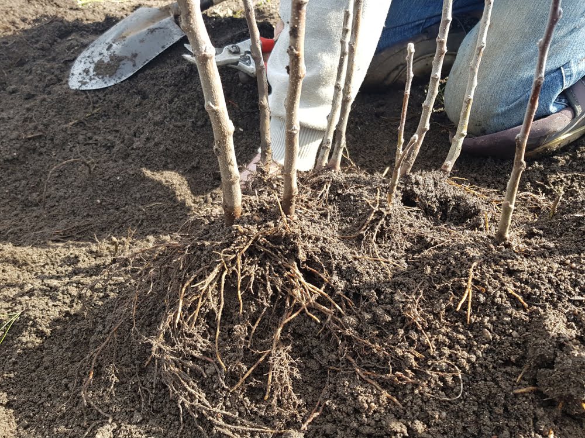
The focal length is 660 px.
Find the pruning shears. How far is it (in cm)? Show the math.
Position in the image: (237, 55)
Opposite edges: (183, 57), (273, 48)
Span in pixels = √((273 − 183)² + (57 − 48)²) = 90 px
Actual span ≈ 11.8 cm
Depth = focal length × actual span ÷ span in pixels = 660 × 11.8 ÷ 90 = 86.5 cm
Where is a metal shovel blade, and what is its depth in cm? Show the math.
Position in the image: (125, 48)
Opposite edges: (69, 86), (172, 17)
Span in pixels = √((172 − 69)² + (86 − 17)²) = 124 px
Actual span ≈ 17.9 cm
Depth = focal length × actual span ÷ span in pixels = 660 × 17.9 ÷ 124 = 95.3 cm
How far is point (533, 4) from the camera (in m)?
0.735
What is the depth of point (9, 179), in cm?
81.0
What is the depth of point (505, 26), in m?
0.751
